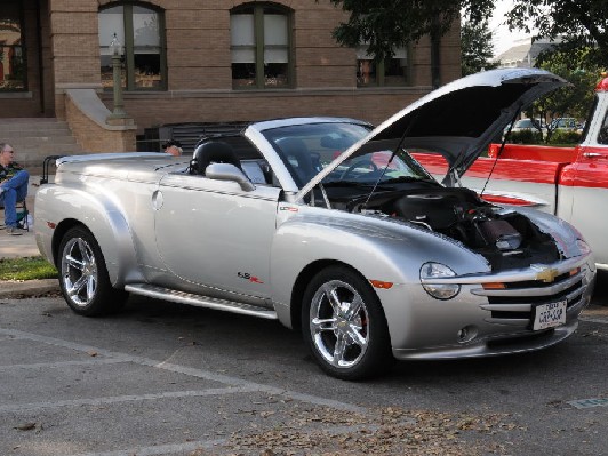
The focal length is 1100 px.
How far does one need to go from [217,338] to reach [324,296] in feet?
4.85

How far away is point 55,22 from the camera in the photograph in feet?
94.6

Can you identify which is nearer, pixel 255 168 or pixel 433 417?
pixel 433 417

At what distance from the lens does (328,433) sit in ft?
19.0

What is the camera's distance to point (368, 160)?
26.0 feet

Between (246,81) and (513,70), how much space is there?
25492mm

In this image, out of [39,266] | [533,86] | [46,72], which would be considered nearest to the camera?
[533,86]

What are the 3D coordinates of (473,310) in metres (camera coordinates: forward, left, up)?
(6.57, -1.01, -0.49)

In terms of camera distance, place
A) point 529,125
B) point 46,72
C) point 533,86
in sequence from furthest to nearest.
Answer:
1. point 529,125
2. point 46,72
3. point 533,86

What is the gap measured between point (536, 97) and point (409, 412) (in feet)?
9.38

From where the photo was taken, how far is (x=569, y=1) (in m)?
22.9

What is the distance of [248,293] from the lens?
764 cm

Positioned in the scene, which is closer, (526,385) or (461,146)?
(526,385)

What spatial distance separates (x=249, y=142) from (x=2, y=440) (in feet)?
10.1

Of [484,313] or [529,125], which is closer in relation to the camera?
[484,313]

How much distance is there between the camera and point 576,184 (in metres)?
9.38

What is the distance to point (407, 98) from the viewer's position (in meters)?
33.9

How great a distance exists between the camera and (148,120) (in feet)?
101

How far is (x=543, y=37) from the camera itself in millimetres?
25316

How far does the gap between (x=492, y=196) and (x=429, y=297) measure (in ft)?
11.7

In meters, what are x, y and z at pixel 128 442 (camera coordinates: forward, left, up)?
(5.67, 0.90, -1.11)

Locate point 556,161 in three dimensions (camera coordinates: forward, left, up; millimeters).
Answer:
(9924, -2256, 594)

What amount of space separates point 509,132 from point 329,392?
2.76 metres
